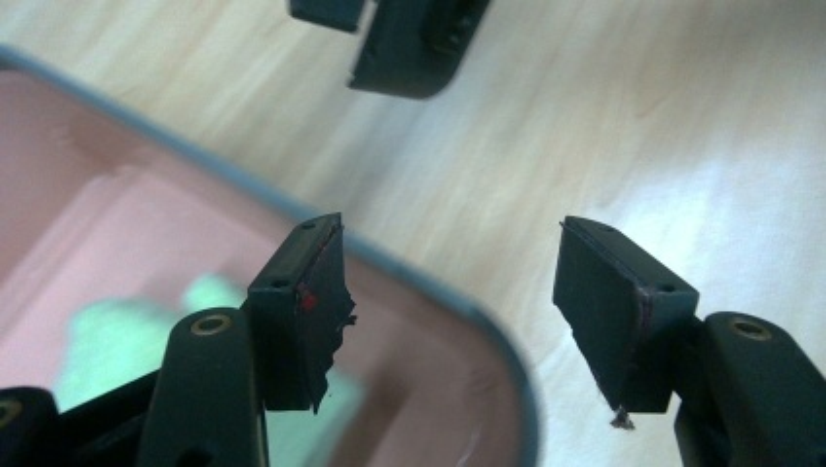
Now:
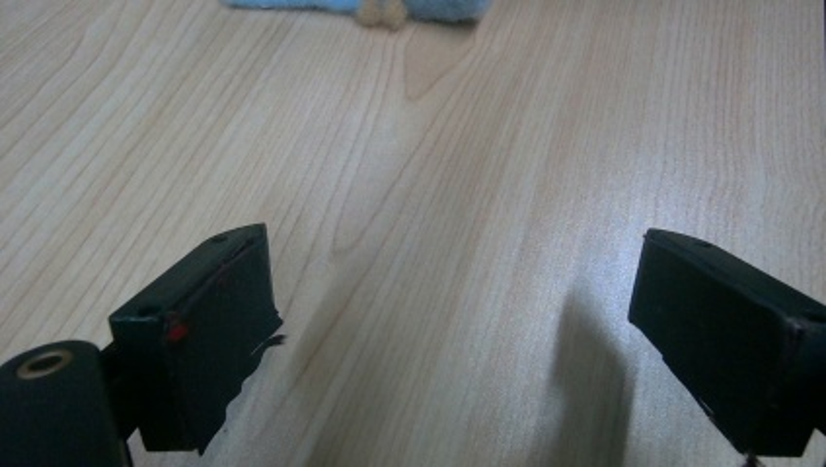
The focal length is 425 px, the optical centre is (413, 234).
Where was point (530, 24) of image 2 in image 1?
[721, 66]
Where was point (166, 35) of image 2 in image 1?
[477, 51]
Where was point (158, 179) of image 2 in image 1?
[492, 149]
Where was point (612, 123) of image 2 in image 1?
[769, 142]
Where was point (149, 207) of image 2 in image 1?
[490, 165]
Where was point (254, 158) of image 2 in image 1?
[547, 142]
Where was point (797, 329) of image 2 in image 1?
on the gripper
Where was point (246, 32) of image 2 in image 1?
[530, 53]
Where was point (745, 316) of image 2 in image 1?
on the gripper
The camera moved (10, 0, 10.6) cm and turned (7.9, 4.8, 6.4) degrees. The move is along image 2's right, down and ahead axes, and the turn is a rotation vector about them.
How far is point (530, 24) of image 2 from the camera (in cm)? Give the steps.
Same point in image 1: (721, 66)
Lens distortion: small
Without the rotation = (721, 66) rotated by (-7.9, -4.8, -6.4) degrees = (642, 110)
Shift in x = 642 - 530 = 112 px
Pixels from centre = 642 - 413 = 229 px
Depth = (focal length * move right - pixels from centre * move ahead) / shift = (425 * 10 - 229 * 10.6) / 112 = (4250 - 2427.4) / 112 = 1822.6 / 112 = 16.3 cm
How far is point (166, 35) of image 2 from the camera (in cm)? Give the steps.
Same point in image 1: (477, 51)
Lens distortion: small
Without the rotation = (477, 51) rotated by (-7.9, -4.8, -6.4) degrees = (422, 114)
Shift in x = 422 - 166 = 256 px
Pixels from centre = 422 - 413 = 9 px
Depth = (focal length * move right - pixels from centre * move ahead) / shift = (425 * 10 - 9 * 10.6) / 256 = (4250 - 95.4) / 256 = 4154.6 / 256 = 16.2 cm
